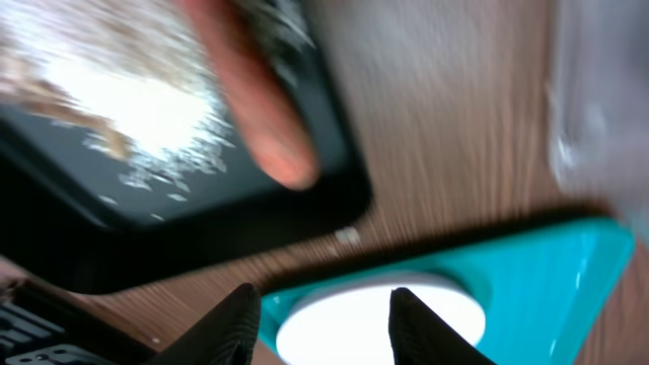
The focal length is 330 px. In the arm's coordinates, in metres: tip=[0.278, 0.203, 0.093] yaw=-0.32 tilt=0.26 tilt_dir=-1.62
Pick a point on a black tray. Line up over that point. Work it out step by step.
Black tray: pixel (88, 243)
Spot straight below the gripper: (312, 150)
Gap right in the image ≈ -0.139 m
Gap up in the image ≈ -0.071 m
Image right, in the arm's axes = (cos(yaw), sin(yaw)) = (cos(-0.32), sin(-0.32)) = (0.949, -0.315)
Image up, in the arm's axes = (-sin(yaw), cos(yaw)) = (0.315, 0.949)
Move = gap right × image right + gap up × image up = -0.139 × (0.949, -0.315) + (-0.071) × (0.315, 0.949) = (-0.154, -0.024) m
Target = tip + move = (0.278, 0.203) + (-0.154, -0.024) = (0.124, 0.179) m
Distance to move = √((-0.154)² + (-0.024)²) = 0.156 m
Lined up before moving (within 0.02 m)? 0.156 ≥ 0.02, so no
